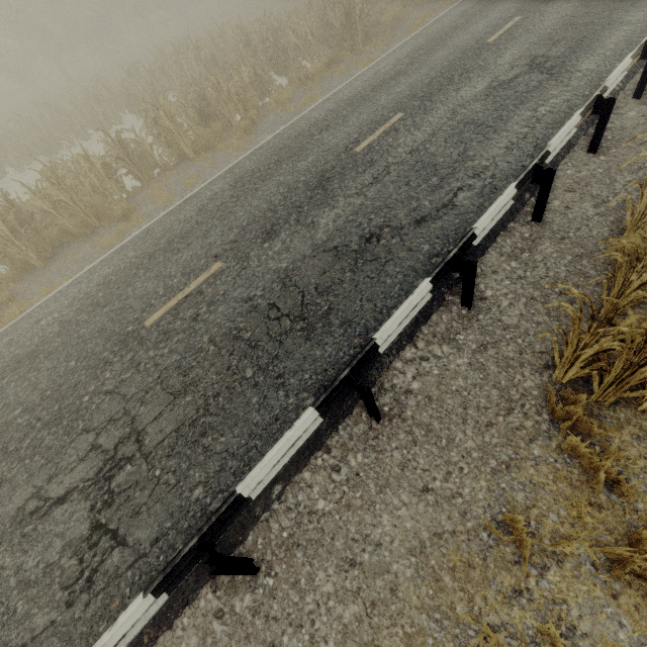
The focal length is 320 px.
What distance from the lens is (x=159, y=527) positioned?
3.66 m

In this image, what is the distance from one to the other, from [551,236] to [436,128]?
3838mm

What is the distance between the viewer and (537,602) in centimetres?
267

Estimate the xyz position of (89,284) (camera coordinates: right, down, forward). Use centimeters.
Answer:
(-526, -88, 727)

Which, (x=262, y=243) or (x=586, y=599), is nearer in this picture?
(x=586, y=599)

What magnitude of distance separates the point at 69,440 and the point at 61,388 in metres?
1.13

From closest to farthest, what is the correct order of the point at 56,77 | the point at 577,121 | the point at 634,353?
the point at 634,353 < the point at 577,121 < the point at 56,77

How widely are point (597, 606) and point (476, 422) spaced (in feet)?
5.29

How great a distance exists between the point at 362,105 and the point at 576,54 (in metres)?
5.01

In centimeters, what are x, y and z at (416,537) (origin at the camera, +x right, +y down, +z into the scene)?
(90, 207, 314)

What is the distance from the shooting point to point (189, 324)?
17.9ft

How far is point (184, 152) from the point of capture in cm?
1119

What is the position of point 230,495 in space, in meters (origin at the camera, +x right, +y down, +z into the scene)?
(-0.83, 1.55, 2.91)

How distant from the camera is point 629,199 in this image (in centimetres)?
398

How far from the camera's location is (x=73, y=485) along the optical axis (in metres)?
4.21

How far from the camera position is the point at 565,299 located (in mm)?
4188

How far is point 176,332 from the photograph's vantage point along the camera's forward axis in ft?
17.8

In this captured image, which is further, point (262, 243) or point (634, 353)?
point (262, 243)

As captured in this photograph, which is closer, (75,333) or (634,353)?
(634,353)

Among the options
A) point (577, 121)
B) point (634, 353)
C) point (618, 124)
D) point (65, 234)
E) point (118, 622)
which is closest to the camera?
point (118, 622)

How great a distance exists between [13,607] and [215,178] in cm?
895

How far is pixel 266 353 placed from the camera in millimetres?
4695

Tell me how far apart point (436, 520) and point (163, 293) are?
18.7 ft
